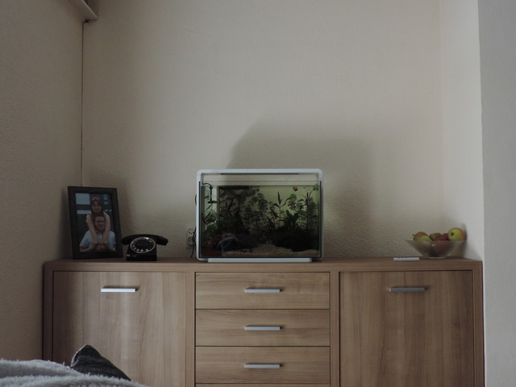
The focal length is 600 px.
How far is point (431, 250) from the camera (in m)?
2.873
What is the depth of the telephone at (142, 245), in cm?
291.0
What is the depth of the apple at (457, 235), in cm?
289.0
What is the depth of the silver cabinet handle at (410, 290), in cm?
265.0
